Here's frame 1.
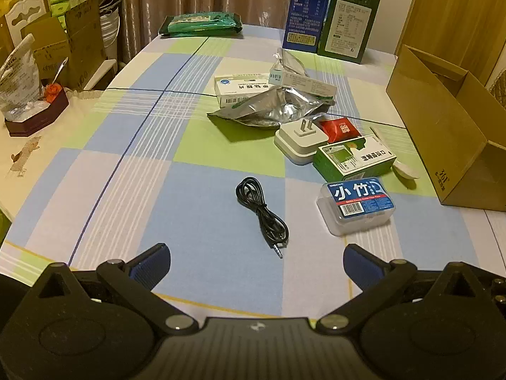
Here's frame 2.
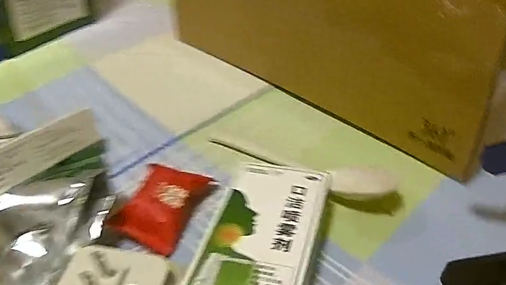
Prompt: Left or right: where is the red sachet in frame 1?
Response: right

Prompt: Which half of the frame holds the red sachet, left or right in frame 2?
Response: left

